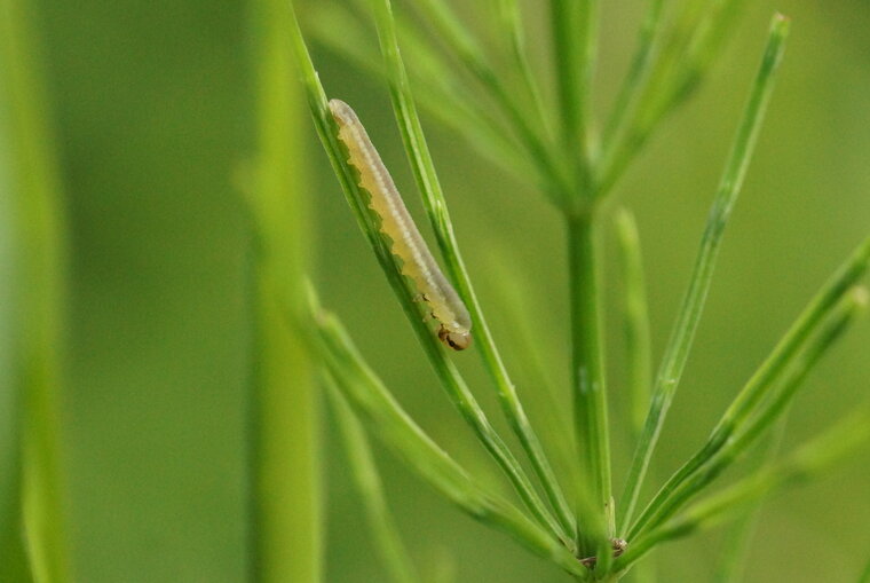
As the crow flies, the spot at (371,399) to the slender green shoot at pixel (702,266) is 19 mm.
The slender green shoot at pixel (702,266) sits 84 mm from the camera.
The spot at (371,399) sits 82 mm from the camera.
